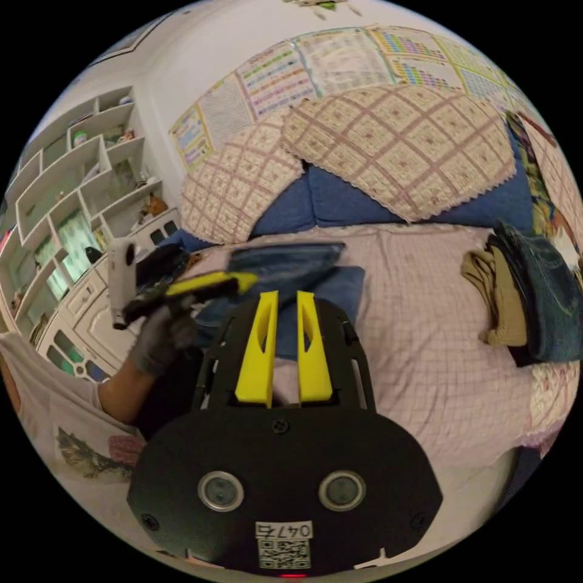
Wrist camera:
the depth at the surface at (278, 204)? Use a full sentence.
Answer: The z-distance from the camera to the surface at (278, 204) is 95.6cm.
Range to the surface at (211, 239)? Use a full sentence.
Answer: The surface at (211, 239) has a depth from the camera of 127.7cm.
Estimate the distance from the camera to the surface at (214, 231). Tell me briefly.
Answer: Measured from the camera, the surface at (214, 231) is 122.5cm away.
